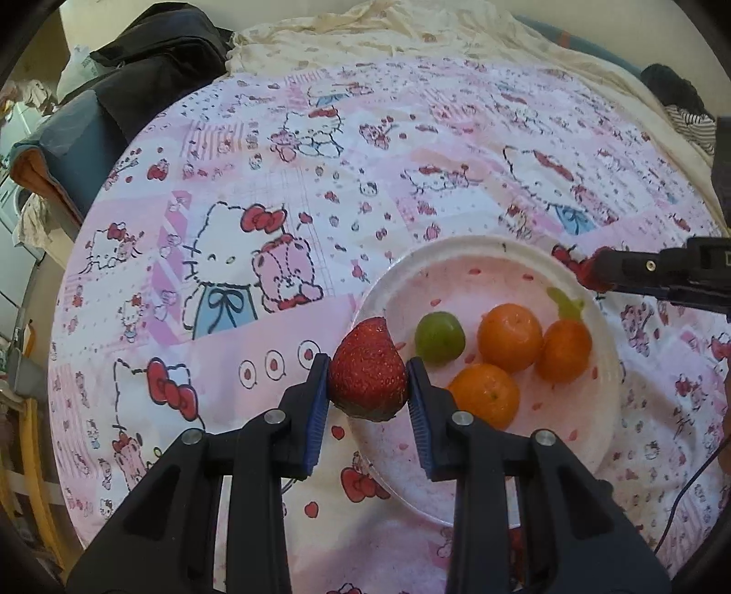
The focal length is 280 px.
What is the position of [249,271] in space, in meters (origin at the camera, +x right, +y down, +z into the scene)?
(-0.085, -0.016, 0.191)

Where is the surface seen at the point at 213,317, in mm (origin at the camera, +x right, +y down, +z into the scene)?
(-107, 17, 175)

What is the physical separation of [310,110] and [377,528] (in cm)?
45.4

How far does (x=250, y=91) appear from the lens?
1.299 feet

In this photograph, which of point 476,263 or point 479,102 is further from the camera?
point 479,102

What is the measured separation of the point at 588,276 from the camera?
0.13m

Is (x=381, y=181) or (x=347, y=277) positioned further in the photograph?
(x=381, y=181)

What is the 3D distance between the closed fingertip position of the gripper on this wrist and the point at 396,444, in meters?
0.05

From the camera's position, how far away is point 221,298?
18.1 centimetres

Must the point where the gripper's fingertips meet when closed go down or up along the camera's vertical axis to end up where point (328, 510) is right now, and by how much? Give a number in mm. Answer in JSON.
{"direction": "down", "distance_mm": 85}

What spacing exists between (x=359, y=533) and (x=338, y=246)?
0.19 meters

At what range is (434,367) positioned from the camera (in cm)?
17.0

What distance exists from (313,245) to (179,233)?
5.05 inches

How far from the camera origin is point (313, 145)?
11.15 inches

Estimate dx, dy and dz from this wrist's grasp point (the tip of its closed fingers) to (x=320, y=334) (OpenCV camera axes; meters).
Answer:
(-0.029, -0.009, 0.040)

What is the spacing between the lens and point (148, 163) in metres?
0.22

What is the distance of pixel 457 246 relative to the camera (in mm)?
197

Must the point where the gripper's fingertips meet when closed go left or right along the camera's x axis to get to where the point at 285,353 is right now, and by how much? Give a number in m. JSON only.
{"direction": "left", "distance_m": 0.050}

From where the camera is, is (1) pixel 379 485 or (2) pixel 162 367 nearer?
(1) pixel 379 485

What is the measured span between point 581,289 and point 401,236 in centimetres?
15.1

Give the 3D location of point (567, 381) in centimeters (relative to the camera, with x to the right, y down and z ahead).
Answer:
(13.3, 5.9, 14.6)

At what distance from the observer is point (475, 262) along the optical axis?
0.20 m

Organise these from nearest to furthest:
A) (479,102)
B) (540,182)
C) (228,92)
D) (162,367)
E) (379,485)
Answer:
(379,485)
(162,367)
(540,182)
(479,102)
(228,92)

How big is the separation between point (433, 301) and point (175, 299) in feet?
0.63

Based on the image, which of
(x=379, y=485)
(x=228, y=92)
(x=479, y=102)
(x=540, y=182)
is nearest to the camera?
(x=379, y=485)

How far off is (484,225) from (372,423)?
17.5 cm

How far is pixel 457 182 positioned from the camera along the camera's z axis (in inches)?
9.71
